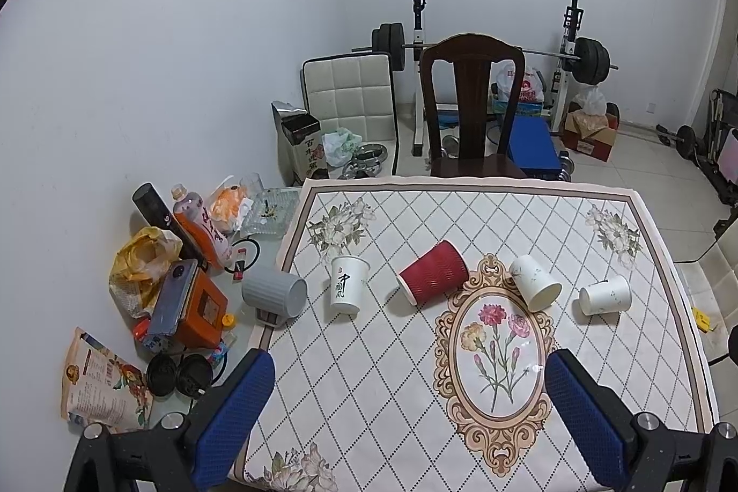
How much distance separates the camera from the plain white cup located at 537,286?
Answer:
52.1 cm
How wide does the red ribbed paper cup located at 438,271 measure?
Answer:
7.3 cm
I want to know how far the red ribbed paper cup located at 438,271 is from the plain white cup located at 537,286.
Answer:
17.0 cm
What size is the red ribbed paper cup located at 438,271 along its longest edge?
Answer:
11.2 cm
